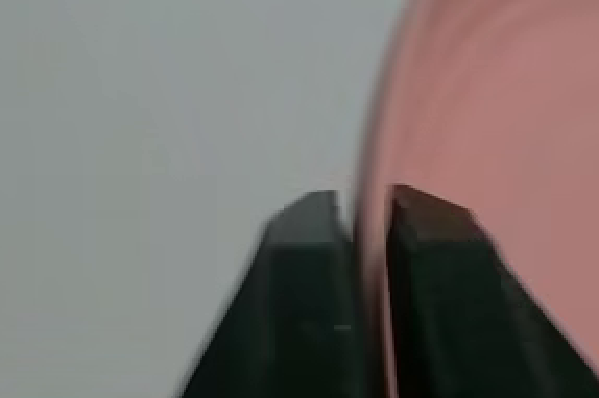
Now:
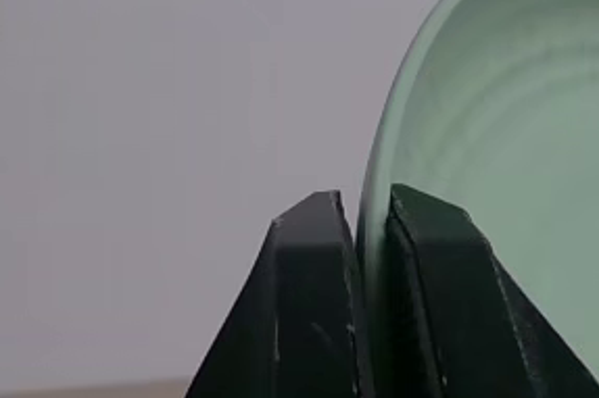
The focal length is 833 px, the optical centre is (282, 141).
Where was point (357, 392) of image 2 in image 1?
on the gripper
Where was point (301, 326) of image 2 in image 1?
on the gripper
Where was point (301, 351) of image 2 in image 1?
on the gripper
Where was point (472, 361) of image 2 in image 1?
on the gripper
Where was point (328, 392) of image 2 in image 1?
on the gripper
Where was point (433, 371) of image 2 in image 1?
on the gripper
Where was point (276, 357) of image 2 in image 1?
on the gripper
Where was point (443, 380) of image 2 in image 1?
on the gripper
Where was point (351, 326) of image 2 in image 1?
on the gripper
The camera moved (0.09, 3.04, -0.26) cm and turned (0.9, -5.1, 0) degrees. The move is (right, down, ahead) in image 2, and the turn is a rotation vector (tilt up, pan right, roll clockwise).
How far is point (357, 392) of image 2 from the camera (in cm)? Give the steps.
In image 1: it moves with the camera, so can't triangulate
Estimated depth ≈ 6.4 cm
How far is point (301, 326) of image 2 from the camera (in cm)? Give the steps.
In image 1: it moves with the camera, so can't triangulate
Estimated depth ≈ 6.9 cm
